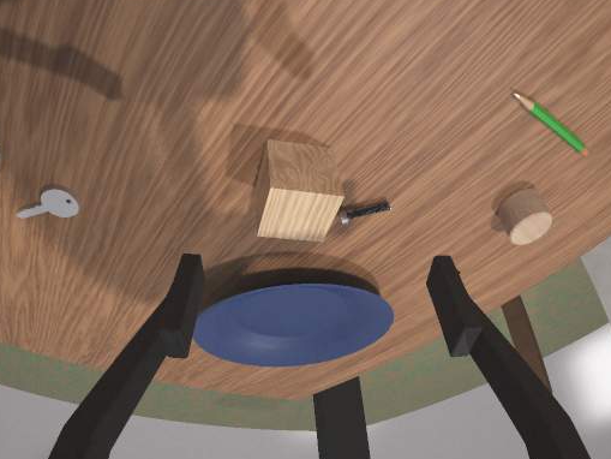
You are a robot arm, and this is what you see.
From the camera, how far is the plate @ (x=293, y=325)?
Roughly 366 millimetres
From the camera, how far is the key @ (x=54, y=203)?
Roughly 204 millimetres
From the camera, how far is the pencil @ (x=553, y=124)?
Roughly 192 millimetres
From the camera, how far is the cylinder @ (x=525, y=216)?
Roughly 235 millimetres
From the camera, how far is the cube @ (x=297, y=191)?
Roughly 176 millimetres
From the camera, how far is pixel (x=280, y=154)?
Roughly 189 millimetres
